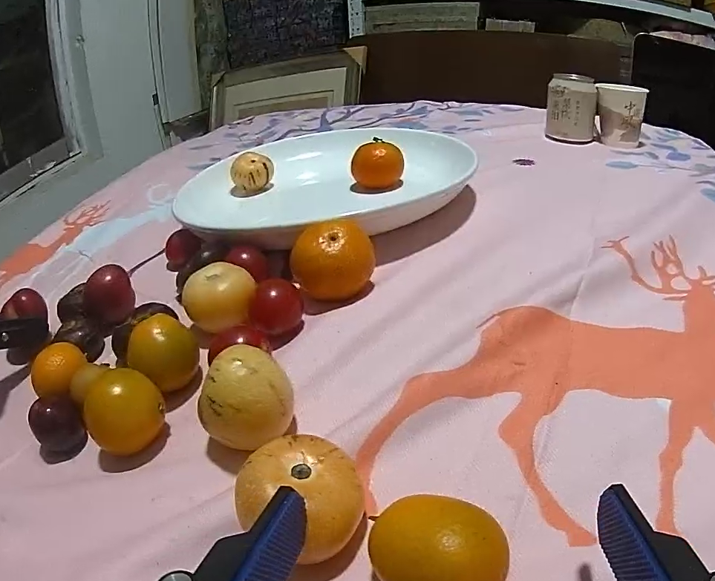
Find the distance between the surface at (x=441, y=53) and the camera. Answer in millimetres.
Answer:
1349 mm
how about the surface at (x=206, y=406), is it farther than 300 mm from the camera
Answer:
no
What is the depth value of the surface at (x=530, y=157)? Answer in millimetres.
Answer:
470 mm
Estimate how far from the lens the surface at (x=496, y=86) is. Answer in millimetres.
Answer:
1321 mm
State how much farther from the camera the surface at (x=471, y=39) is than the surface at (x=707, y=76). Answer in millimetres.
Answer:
365 mm
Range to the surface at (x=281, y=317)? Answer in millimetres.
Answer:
230 mm
